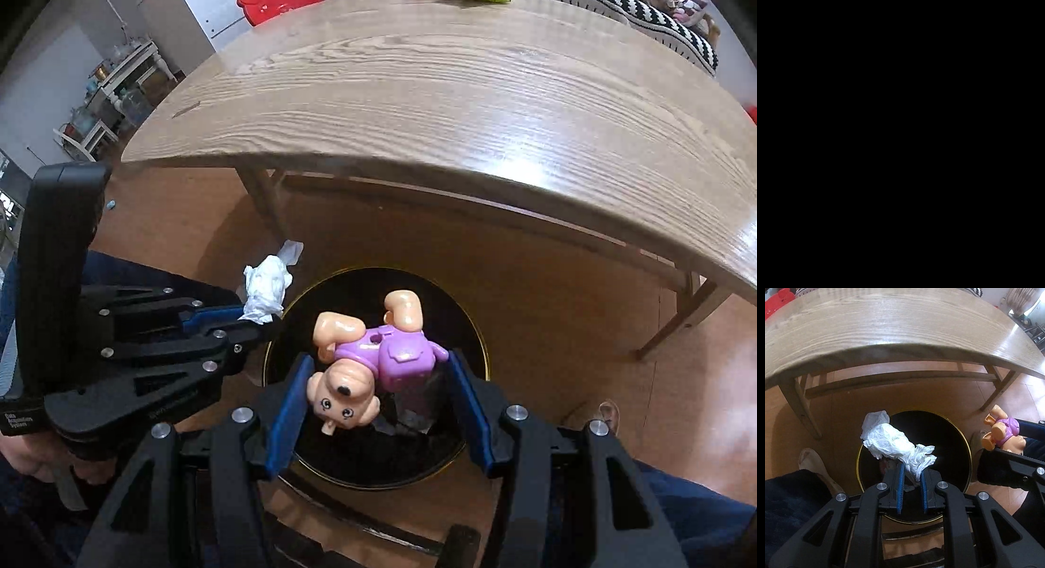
Let me know the depth of the toy seen at <1001, 433>. In cm, please.
about 8.6 centimetres

Let me know the depth of the black gold-rimmed trash bin seen at <952, 438>. In cm, please.
about 29.9 centimetres

Let me know the depth of the shoe seen at <812, 462>. In cm, please.
about 38.5 centimetres

